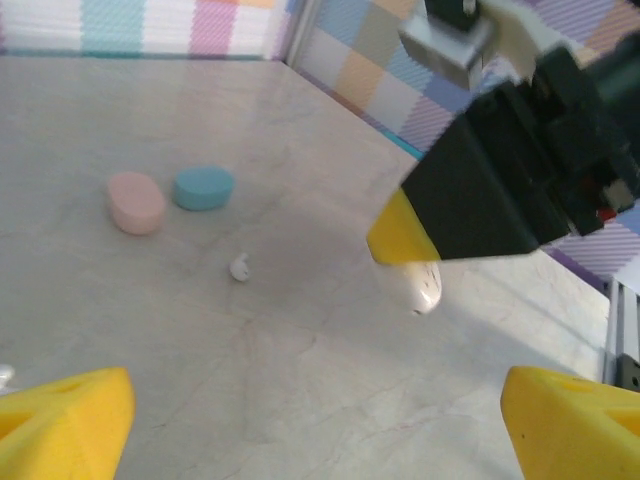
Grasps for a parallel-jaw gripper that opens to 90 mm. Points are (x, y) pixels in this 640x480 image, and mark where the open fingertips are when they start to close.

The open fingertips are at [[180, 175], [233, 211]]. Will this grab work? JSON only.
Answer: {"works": true}

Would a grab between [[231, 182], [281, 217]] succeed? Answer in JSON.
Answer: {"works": false, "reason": "misses"}

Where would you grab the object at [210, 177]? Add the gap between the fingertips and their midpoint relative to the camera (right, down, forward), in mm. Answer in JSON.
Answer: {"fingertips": [[169, 175], [224, 220]], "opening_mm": 76, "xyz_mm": [-114, -42, 378]}

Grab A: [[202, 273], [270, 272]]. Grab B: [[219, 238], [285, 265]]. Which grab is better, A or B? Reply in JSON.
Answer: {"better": "A", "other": "misses"}

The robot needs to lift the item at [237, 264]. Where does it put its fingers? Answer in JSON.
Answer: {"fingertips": [[219, 265], [256, 272]]}

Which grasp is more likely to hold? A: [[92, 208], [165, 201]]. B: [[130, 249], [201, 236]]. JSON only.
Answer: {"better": "A", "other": "misses"}

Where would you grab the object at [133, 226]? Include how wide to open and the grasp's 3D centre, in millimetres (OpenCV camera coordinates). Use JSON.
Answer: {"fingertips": [[92, 212], [170, 208]], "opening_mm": 63, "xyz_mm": [-154, -26, 334]}

